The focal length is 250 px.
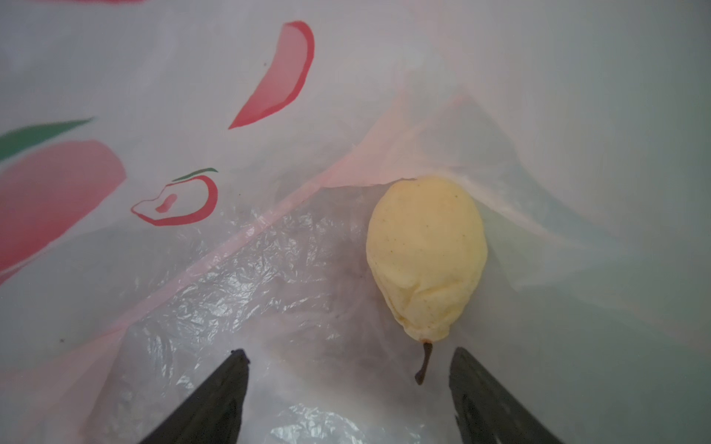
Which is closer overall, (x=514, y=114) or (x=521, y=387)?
(x=521, y=387)

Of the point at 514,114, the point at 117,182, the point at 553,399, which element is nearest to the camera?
the point at 553,399

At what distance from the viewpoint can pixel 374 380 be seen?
0.16 metres

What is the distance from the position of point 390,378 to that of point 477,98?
22.0cm

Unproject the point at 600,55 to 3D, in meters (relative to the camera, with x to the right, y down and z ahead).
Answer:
(0.218, -0.134, 0.216)

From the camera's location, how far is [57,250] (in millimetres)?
227

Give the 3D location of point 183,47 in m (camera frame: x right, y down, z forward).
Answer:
(-0.205, -0.198, 0.304)

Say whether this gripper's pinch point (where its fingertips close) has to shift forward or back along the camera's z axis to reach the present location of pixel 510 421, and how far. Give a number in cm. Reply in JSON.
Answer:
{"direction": "back", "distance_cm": 3.3}

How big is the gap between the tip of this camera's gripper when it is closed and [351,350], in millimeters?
76

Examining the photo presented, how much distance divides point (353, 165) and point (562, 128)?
169 millimetres

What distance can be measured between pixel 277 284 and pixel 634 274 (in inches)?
9.29

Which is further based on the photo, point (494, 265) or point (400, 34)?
point (400, 34)

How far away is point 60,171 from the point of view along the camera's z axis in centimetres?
26.2

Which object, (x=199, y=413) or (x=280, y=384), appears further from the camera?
(x=280, y=384)

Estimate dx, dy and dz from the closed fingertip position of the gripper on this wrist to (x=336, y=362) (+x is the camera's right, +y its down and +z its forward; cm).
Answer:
(-0.8, 3.7, 6.8)

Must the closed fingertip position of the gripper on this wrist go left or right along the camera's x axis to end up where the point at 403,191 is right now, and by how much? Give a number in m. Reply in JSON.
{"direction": "right", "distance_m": 0.031}

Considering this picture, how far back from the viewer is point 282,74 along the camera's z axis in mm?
263

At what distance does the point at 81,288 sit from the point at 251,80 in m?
0.24

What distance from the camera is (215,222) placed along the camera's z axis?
0.696ft

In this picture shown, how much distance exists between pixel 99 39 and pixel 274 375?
472mm

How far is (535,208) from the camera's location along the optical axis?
0.18 meters

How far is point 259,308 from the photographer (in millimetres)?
182

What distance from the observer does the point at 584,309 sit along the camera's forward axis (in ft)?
0.50

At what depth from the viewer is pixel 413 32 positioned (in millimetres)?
257

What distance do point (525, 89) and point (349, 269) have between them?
0.687ft

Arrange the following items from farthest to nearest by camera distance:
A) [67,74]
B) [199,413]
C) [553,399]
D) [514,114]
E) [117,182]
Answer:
1. [67,74]
2. [117,182]
3. [514,114]
4. [553,399]
5. [199,413]

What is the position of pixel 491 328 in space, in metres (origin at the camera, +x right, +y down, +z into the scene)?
(0.089, 0.064, 0.157)
